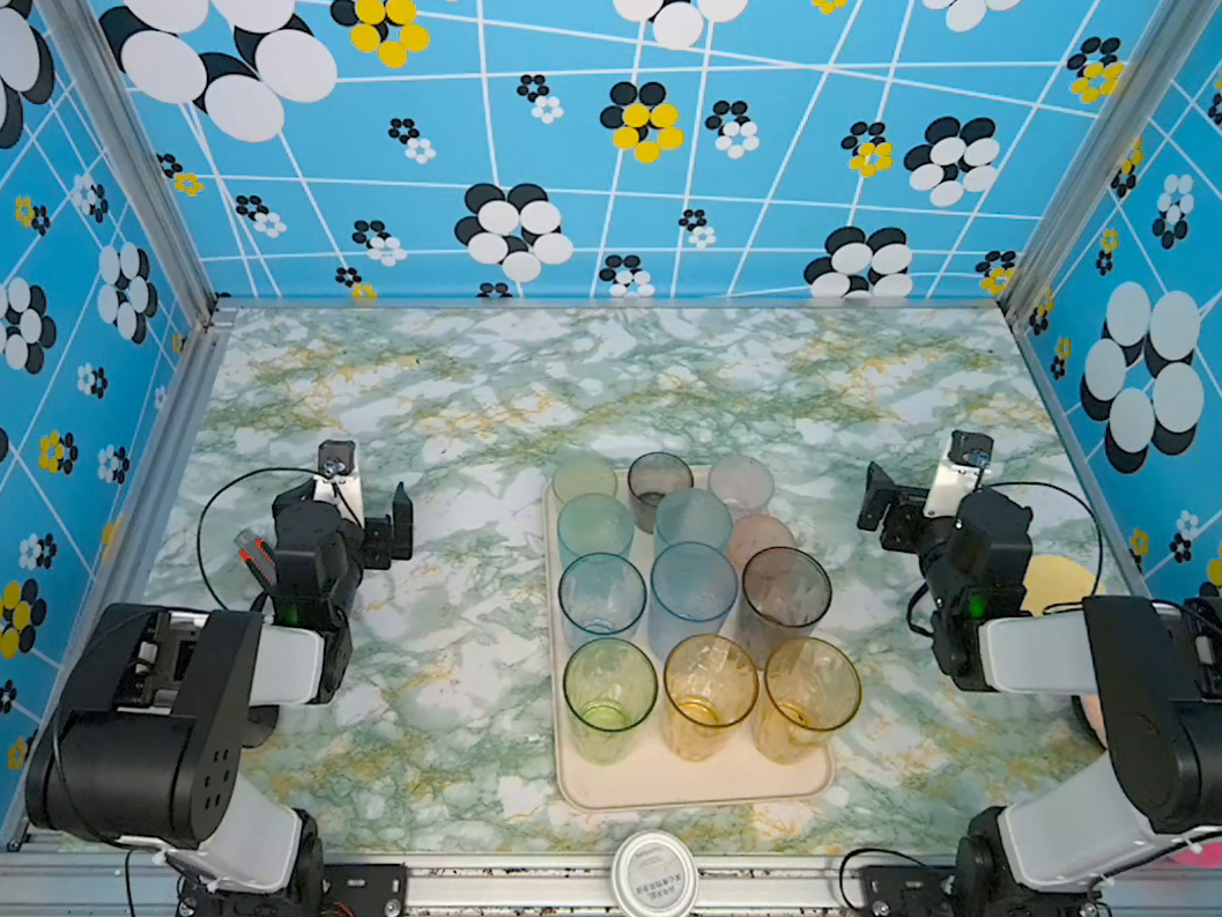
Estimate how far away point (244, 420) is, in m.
1.101
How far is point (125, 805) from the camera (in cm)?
44.4
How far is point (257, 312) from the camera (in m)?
1.228
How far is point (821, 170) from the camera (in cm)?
110.7
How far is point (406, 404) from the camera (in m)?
1.119
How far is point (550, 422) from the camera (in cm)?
109.9
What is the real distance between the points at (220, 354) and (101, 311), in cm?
18.8
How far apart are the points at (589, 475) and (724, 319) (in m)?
0.384
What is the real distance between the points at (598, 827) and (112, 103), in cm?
94.5
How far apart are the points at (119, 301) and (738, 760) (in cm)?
89.4
